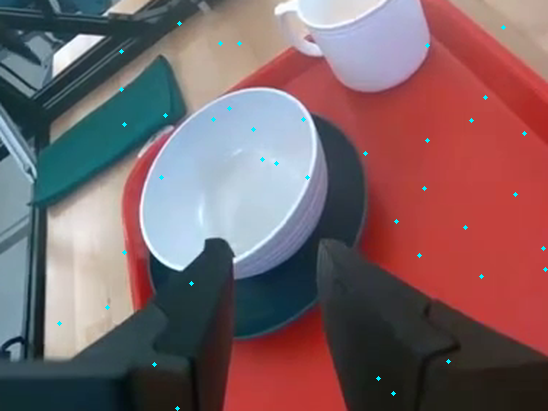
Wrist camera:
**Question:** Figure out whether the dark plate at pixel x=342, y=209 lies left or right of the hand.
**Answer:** Compared with the jaws, the dark plate at pixel x=342, y=209 is off to the right.

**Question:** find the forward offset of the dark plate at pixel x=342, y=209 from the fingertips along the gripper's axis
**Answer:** The gripper's remaining advance to be level with the dark plate at pixel x=342, y=209 is 20.8 cm.

